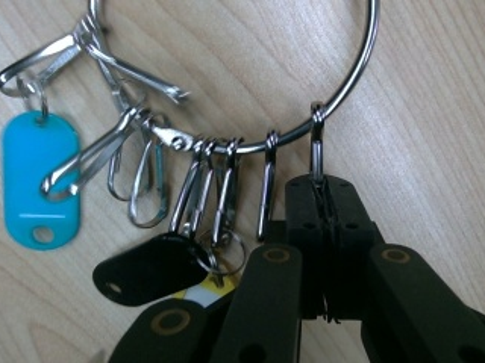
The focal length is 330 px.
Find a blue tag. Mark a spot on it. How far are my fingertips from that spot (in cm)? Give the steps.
Where the fingertips would meet: at (315, 200), depth: about 11.2 cm
Blue tag: at (40, 142), depth: about 10.8 cm
Ahead = object depth - fingertip depth = 10.8 - 11.2 = -0.4 cm
Right of the fingertips: about -9.1 cm
Down from the fingertips: about -1.9 cm
Distance = sqrt(ahead^2 + right^2 + down^2) = sqrt((-0.4)^2 + (-9.1)^2 + (-1.9)^2) = 9.3 cm
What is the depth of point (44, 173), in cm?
11.0
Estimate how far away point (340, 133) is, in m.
0.11
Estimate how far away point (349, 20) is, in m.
0.10
